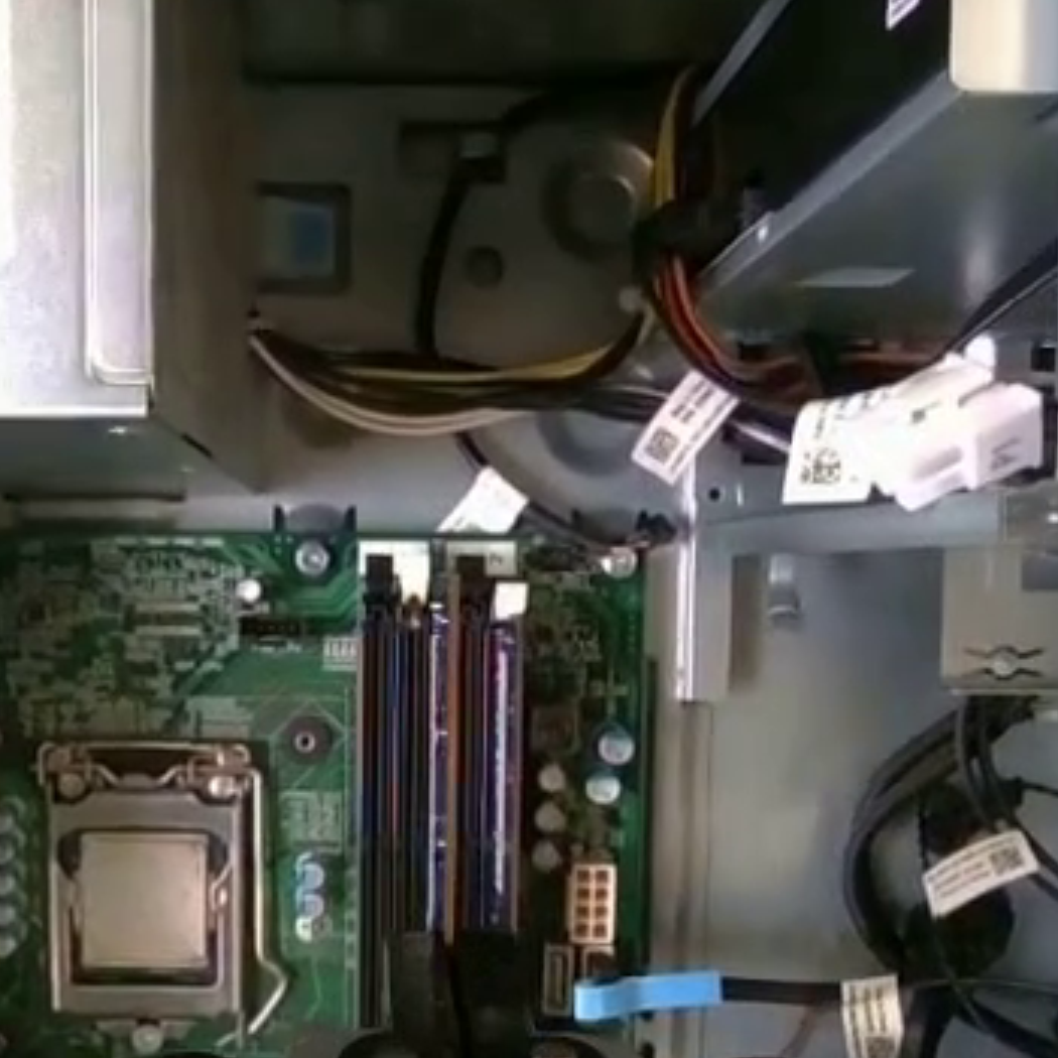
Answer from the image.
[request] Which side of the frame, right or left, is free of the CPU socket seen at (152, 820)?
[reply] right
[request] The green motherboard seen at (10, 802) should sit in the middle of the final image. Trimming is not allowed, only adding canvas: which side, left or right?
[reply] left
